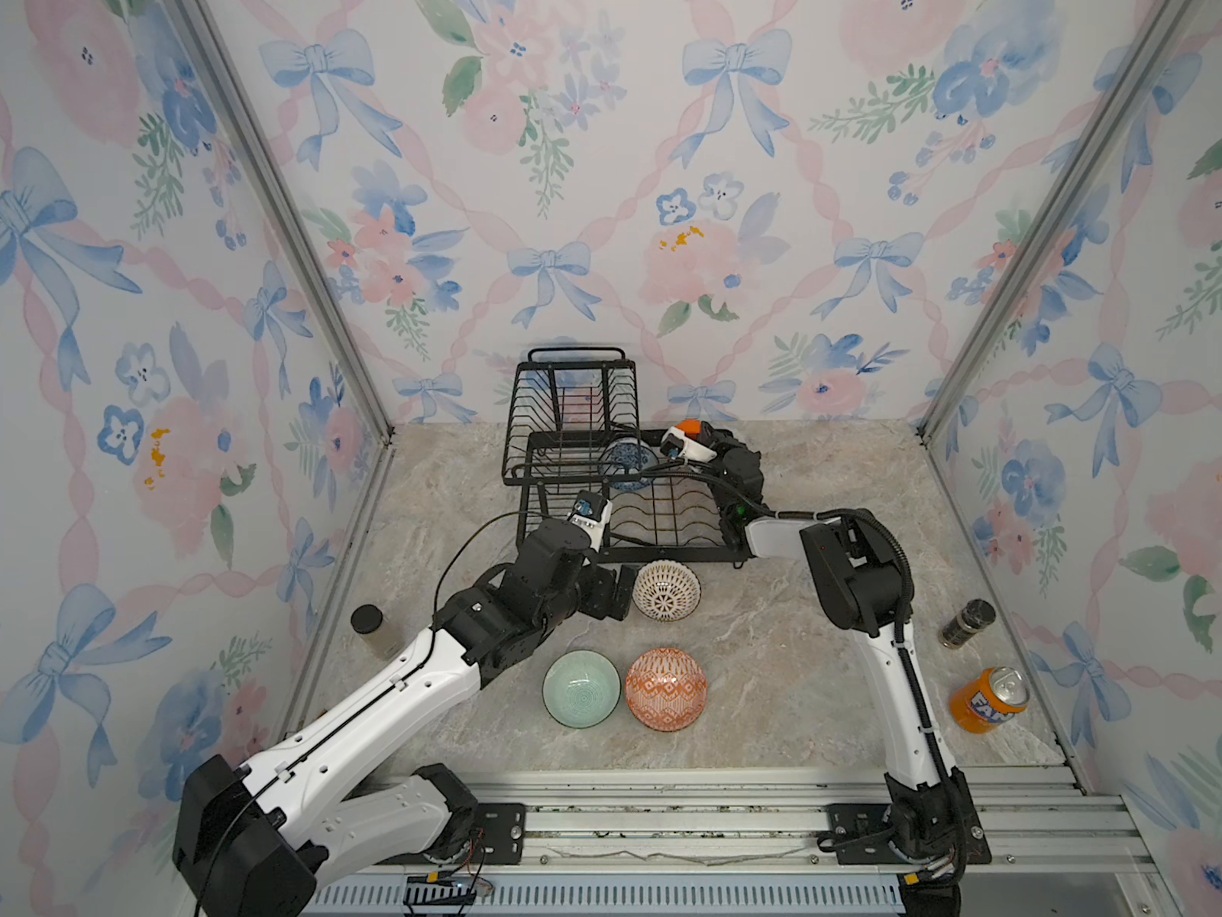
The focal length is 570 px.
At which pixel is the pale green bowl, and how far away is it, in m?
(579, 689), 0.866 m
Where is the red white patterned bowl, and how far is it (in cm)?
(666, 689), 85.7 cm
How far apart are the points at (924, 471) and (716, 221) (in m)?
0.66
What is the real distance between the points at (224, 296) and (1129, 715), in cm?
135.3
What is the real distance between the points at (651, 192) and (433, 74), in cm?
34.0
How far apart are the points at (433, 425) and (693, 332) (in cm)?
59.0
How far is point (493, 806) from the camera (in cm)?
77.6
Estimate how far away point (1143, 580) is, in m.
0.75
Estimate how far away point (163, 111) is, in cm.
67.3
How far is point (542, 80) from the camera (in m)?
0.79
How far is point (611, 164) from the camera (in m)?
0.87
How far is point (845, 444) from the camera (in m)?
1.22
